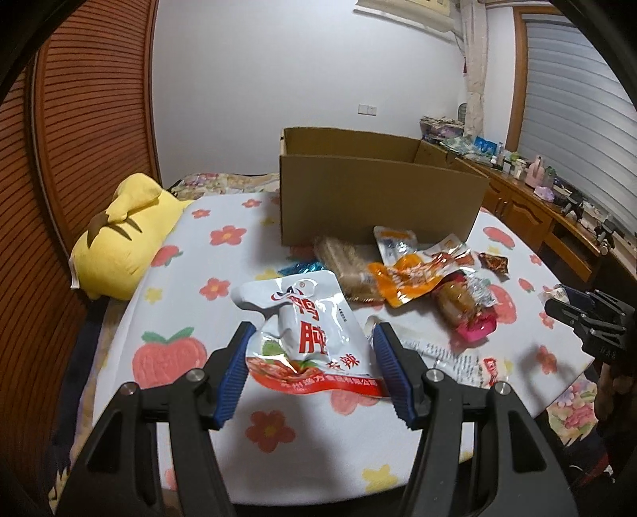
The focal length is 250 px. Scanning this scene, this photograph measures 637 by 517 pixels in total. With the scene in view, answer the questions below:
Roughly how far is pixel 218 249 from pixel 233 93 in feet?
6.320

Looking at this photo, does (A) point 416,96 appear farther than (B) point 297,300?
Yes

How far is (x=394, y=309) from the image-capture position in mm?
246

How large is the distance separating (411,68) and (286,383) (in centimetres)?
248.8

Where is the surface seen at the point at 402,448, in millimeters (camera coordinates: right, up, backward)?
(64, -137, -135)

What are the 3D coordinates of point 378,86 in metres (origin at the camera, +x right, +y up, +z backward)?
(0.543, 1.544, -1.664)

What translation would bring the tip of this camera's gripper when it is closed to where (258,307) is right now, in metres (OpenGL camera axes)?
(-0.030, 0.012, 0.008)

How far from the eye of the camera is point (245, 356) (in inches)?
3.82

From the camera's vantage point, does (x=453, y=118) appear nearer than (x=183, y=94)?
No

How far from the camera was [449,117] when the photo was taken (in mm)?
1868

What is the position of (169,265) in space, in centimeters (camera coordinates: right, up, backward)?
(-19.1, -0.2, -27.6)

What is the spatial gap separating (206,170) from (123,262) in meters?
1.847

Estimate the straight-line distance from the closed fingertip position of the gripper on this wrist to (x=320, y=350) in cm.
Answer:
2.5

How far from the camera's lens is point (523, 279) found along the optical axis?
0.293 meters

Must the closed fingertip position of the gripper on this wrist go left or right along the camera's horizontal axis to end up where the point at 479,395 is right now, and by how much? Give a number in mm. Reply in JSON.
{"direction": "right", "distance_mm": 59}

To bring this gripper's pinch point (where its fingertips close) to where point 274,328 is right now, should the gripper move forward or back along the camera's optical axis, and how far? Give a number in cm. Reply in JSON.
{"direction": "back", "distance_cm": 2.0}

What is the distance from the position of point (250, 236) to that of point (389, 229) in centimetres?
19.3

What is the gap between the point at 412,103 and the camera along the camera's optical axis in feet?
5.827

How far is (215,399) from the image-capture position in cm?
6.6

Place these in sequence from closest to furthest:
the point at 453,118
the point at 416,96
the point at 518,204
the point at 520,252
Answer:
the point at 520,252 < the point at 518,204 < the point at 416,96 < the point at 453,118

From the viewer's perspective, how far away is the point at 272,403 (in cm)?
16.4

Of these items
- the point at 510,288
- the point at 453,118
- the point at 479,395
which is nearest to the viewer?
the point at 479,395

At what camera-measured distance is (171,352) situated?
0.185 meters

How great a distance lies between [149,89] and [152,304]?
45.68 inches

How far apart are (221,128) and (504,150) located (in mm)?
2331

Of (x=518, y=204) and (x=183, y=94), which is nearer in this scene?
(x=518, y=204)

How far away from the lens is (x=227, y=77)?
1447 millimetres
